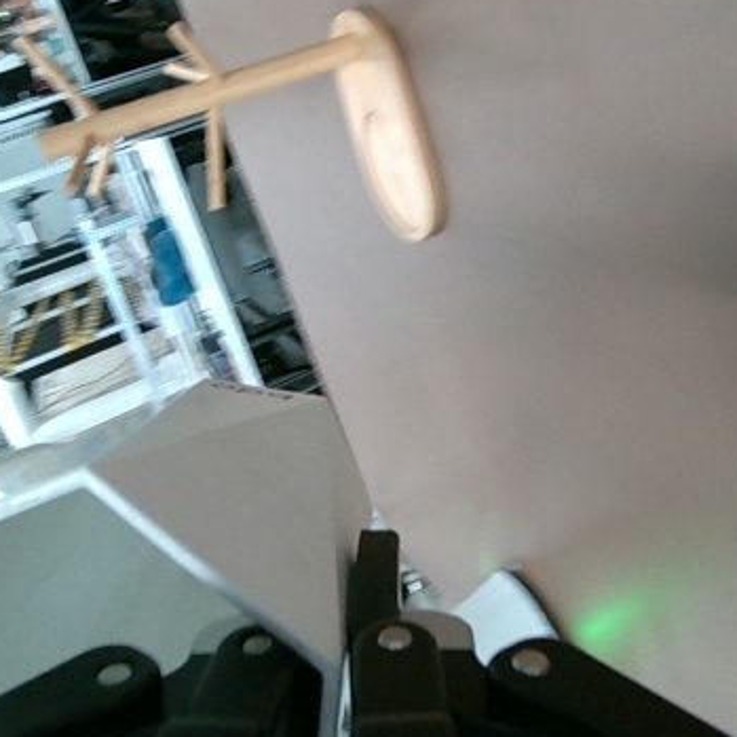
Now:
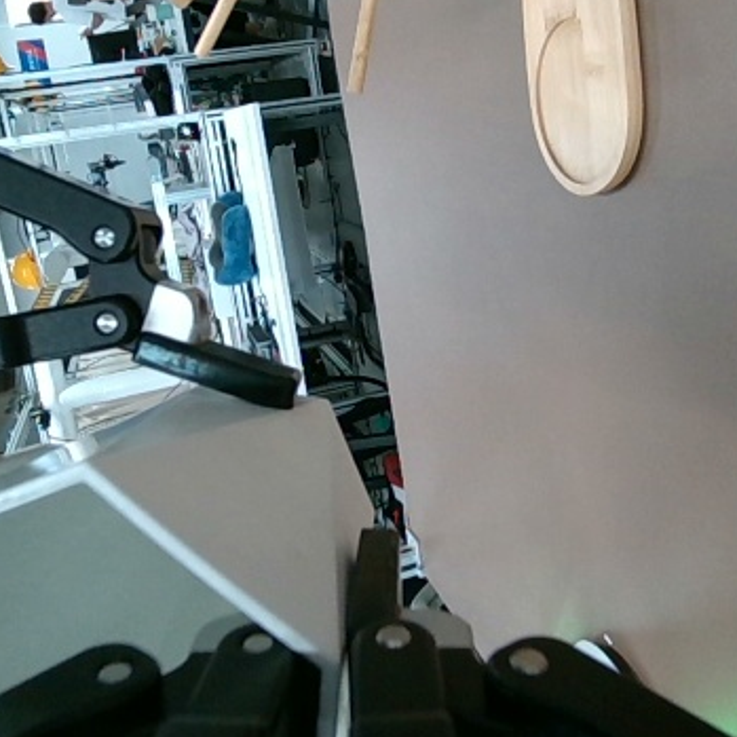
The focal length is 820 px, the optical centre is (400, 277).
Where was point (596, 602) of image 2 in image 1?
[503, 536]
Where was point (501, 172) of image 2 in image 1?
[362, 215]
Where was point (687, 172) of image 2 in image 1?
[475, 225]
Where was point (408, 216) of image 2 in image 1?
[306, 245]
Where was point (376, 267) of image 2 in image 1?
[293, 285]
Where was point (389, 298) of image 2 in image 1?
[308, 311]
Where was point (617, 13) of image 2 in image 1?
[405, 112]
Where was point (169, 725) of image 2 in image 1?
on the gripper
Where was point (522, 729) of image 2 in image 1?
on the gripper
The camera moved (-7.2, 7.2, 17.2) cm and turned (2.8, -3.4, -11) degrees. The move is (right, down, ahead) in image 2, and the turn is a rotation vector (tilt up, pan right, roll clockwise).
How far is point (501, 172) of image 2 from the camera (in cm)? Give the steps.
In image 1: (362, 215)
Lens distortion: small
With the camera's turn undone = (362, 215) rotated by (-2.8, 3.4, 11) degrees = (419, 254)
Disparity in x = 419 - 501 = -82 px
Pixels from centre = 419 - 400 = 19 px
Depth = (focal length * move right - pixels from centre * move ahead) / disparity = (820 * (-7.2) - 19 * 17.2) / (-82) = (-5904 - 326.8) / (-82) = -6230.8 / (-82) = 76.0 cm
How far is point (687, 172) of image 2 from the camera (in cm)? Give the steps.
In image 1: (475, 225)
Lens distortion: small
With the camera's turn undone = (475, 225) rotated by (-2.8, 3.4, 11) degrees = (529, 285)
Disparity in x = 529 - 687 = -158 px
Pixels from centre = 529 - 400 = 129 px
Depth = (focal length * move right - pixels from centre * move ahead) / disparity = (820 * (-7.2) - 129 * 17.2) / (-158) = (-5904 - 2218.8) / (-158) = -8122.8 / (-158) = 51.4 cm
